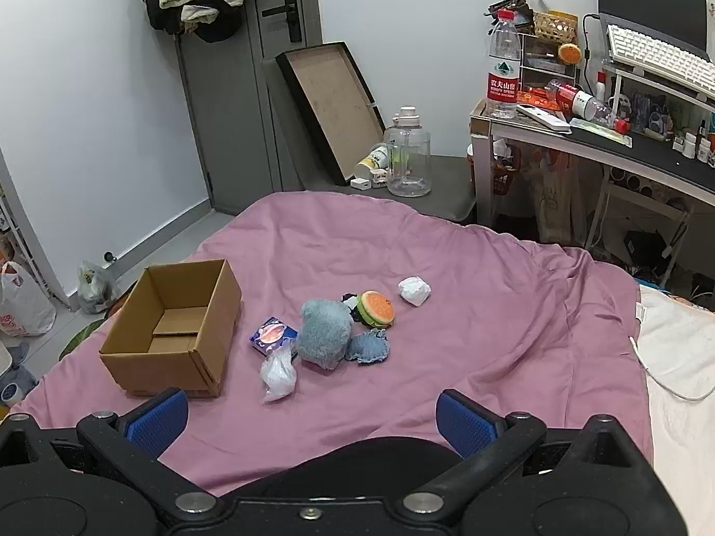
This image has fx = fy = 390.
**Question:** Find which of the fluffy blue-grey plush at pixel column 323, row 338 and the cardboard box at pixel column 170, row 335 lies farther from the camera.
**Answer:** The cardboard box is the farther one.

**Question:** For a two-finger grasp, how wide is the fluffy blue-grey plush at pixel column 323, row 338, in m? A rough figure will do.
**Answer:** I'd put it at 0.07 m.

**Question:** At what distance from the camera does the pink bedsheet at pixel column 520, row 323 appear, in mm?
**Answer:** The depth is 529 mm.

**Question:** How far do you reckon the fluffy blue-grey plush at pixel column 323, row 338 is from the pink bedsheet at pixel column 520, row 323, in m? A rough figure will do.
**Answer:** Roughly 0.31 m.

